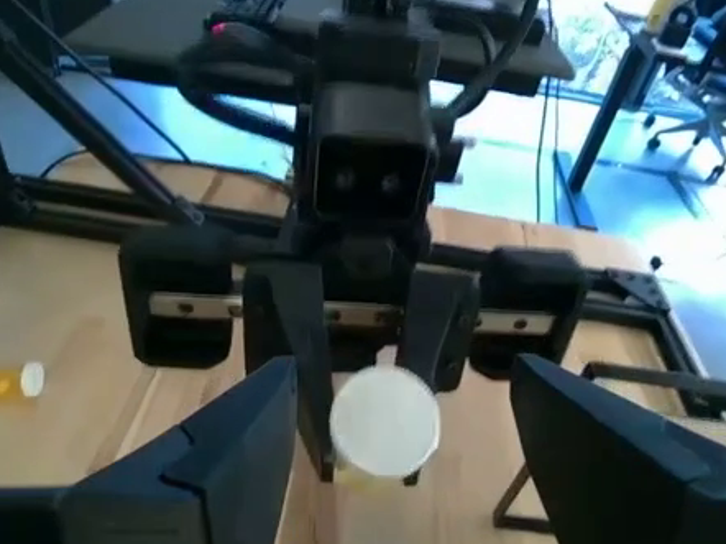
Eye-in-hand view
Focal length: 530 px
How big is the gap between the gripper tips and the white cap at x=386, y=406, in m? 0.035
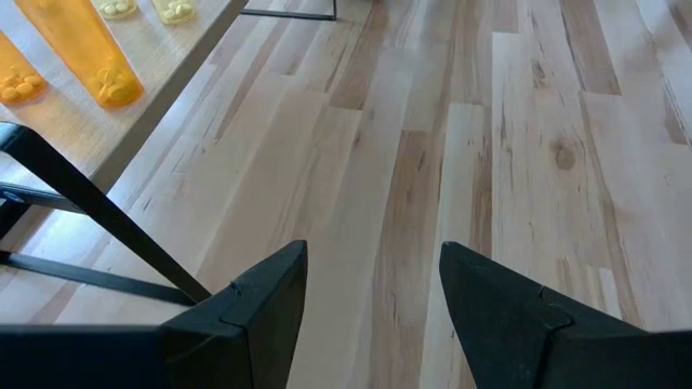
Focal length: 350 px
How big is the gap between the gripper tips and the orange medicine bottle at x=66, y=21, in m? 0.161
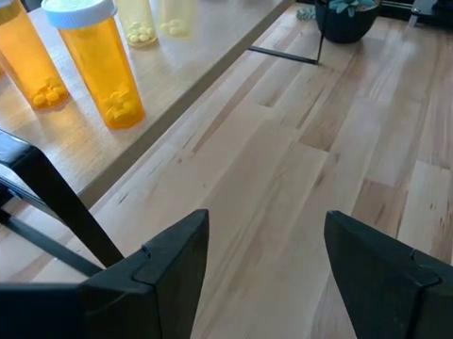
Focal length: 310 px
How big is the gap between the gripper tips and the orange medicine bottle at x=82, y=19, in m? 0.121
